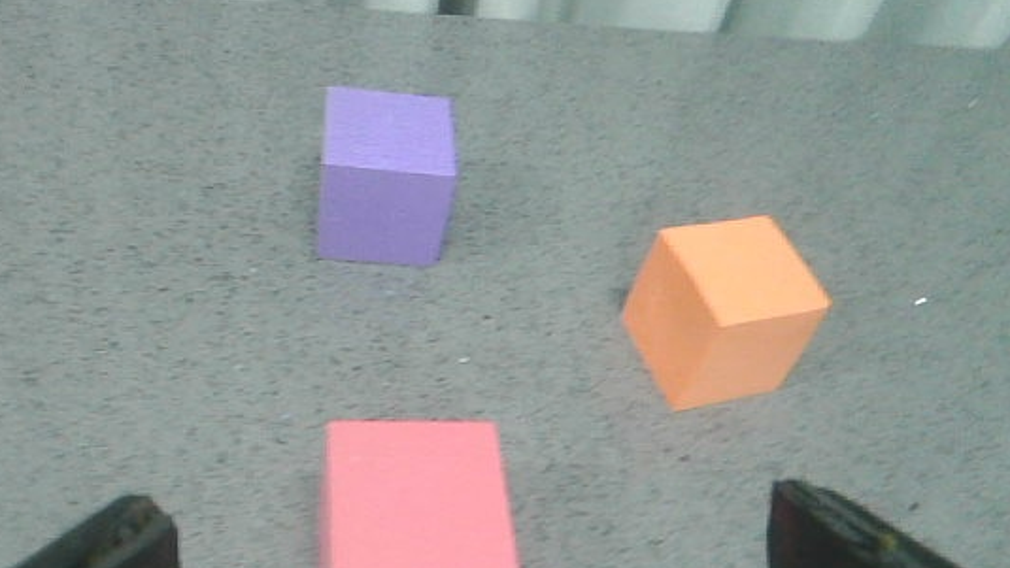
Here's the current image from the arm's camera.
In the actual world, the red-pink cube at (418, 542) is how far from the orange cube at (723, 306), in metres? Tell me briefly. Straight line: 0.177 m.
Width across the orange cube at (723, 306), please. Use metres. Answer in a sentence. My estimate is 0.084 m.
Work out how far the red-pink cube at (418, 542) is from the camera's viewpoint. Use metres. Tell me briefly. Roughly 0.297 m.
